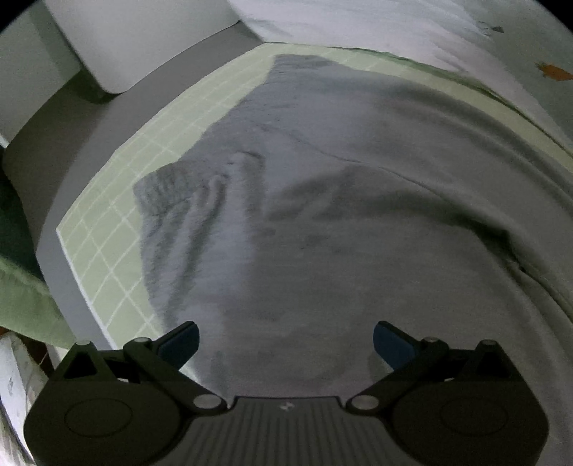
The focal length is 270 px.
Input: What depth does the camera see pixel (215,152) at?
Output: ~25.9 centimetres
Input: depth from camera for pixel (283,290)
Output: ~20.1 centimetres
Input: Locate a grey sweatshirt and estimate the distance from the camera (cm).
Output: (322,215), 21.7 centimetres
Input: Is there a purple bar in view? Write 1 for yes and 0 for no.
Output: 0
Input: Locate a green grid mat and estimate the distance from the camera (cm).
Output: (107,229), 25.2 centimetres
